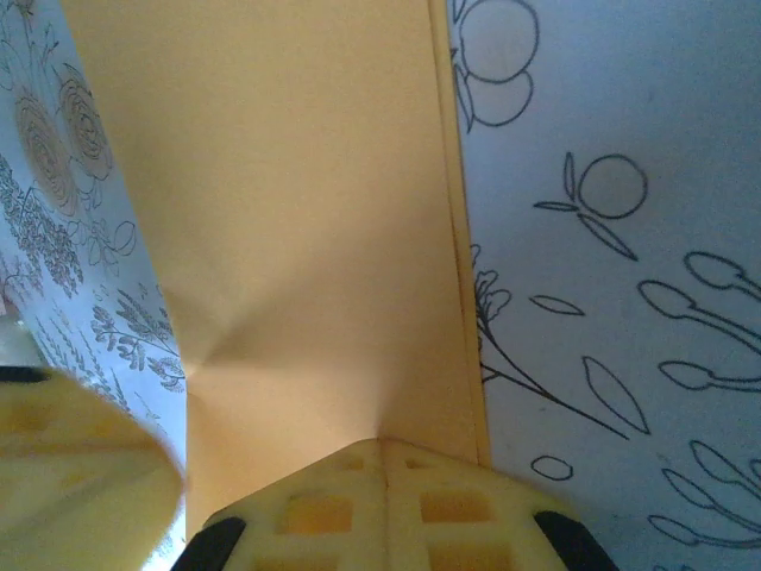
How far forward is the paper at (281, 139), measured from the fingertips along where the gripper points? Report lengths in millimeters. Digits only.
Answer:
12
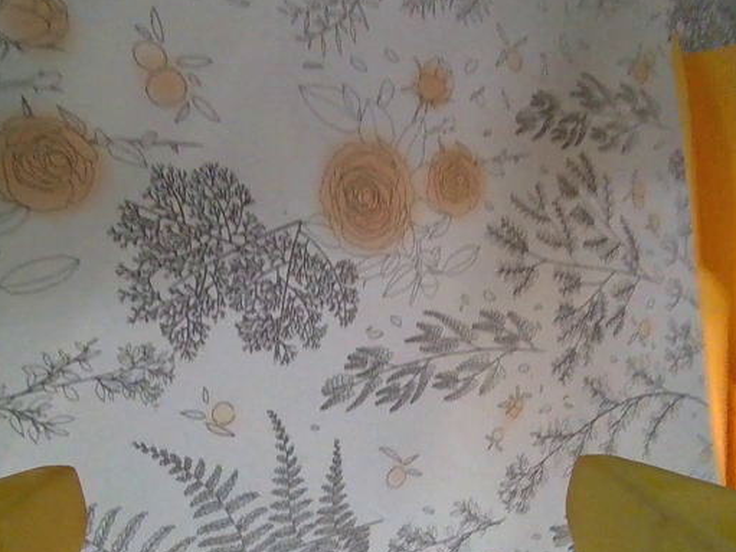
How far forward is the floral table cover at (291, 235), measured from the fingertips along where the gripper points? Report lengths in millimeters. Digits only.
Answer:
108
